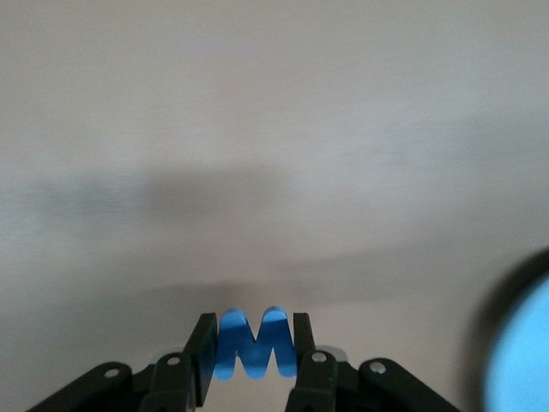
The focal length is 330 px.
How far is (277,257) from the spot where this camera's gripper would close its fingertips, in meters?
0.066

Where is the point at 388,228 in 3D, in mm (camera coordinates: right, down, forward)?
(76, 15, 227)

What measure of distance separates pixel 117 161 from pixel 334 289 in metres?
0.166

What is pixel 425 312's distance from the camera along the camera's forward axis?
232 mm

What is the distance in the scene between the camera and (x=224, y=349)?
150 millimetres

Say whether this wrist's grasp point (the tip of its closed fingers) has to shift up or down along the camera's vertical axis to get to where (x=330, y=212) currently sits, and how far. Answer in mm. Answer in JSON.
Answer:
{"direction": "up", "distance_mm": 56}

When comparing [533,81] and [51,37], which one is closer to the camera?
[51,37]

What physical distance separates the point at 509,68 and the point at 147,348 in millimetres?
310

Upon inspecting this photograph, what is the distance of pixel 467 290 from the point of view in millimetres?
232

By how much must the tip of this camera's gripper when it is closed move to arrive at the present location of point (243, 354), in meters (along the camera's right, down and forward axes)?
(-0.004, 0.007, -0.014)

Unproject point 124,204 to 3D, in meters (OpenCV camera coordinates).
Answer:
(-0.098, -0.002, 0.215)

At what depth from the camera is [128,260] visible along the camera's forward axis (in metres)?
0.217

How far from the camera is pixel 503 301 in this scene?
234 mm

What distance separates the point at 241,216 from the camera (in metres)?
0.220

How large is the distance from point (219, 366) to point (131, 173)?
0.132m

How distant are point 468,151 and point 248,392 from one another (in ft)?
0.740

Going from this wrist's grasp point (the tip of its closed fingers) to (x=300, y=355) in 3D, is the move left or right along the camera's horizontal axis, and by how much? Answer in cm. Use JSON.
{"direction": "right", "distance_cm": 2.0}

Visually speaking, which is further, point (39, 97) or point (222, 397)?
point (222, 397)

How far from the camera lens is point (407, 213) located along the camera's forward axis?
0.744 feet

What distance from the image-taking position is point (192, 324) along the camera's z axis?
223mm

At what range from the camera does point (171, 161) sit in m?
0.215

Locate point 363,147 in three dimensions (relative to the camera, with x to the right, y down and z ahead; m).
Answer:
(0.058, -0.040, 0.222)

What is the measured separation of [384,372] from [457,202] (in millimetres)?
163

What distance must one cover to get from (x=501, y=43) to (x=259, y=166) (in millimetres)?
183
